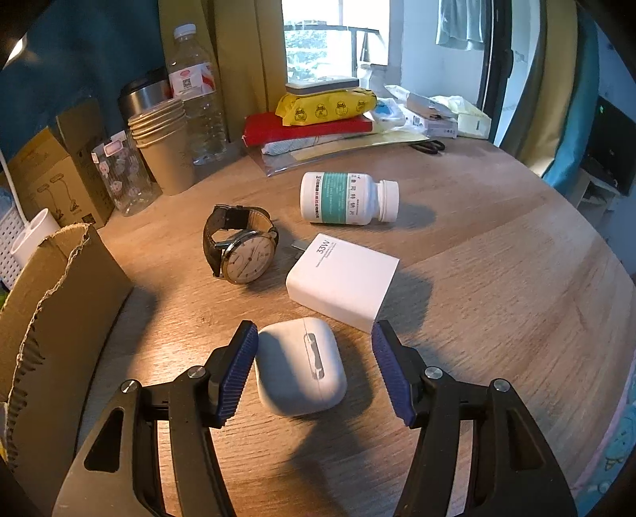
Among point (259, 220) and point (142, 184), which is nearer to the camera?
point (259, 220)

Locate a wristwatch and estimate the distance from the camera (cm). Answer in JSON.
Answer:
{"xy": [243, 251], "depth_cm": 15.0}

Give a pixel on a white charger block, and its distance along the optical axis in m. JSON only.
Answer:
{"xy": [342, 276], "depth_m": 0.139}

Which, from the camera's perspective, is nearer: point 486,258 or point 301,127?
point 486,258

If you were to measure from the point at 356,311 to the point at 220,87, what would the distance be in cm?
38.6

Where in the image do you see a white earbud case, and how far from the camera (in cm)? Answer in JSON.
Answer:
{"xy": [298, 372], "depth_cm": 10.7}

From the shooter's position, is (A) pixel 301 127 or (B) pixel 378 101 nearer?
(A) pixel 301 127

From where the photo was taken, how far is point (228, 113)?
33.6cm

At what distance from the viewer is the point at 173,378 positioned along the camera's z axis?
12.5 centimetres

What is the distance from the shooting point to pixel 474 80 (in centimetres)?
133.2

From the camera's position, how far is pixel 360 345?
13.8cm

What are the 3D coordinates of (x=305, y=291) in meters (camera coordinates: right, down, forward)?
(-0.005, 0.018, 0.140)

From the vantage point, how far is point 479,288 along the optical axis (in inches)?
6.07

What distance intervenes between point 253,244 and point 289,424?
110 millimetres

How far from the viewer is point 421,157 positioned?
29.3 centimetres

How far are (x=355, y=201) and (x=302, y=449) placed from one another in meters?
0.167

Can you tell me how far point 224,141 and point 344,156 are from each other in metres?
0.187

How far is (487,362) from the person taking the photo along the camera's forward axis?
117mm

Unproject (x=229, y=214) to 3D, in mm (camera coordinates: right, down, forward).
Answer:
(-70, -37, 191)

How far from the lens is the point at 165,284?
0.579 ft

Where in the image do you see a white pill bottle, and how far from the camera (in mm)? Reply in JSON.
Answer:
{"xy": [346, 198], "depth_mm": 179}

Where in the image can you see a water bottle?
[197,92]
